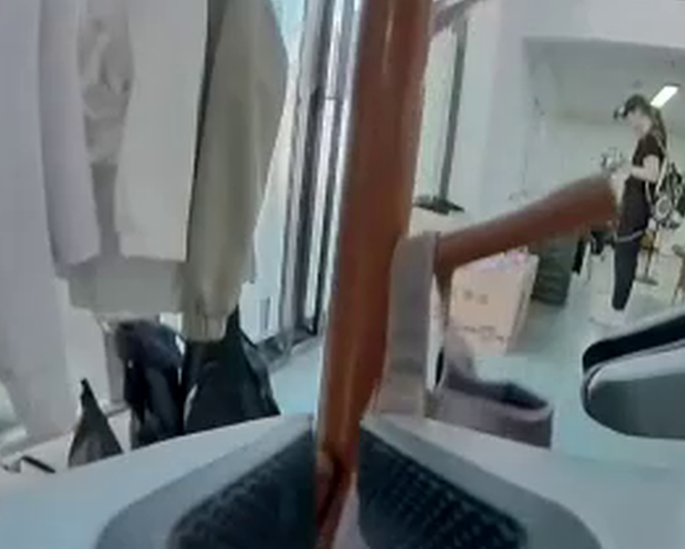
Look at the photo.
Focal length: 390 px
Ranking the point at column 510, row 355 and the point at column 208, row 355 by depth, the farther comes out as the point at column 510, row 355.
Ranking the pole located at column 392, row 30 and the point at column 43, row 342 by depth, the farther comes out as the point at column 43, row 342.
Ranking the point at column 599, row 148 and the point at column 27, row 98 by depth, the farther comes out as the point at column 599, row 148.
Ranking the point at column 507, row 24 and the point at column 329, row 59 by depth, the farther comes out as the point at column 507, row 24.
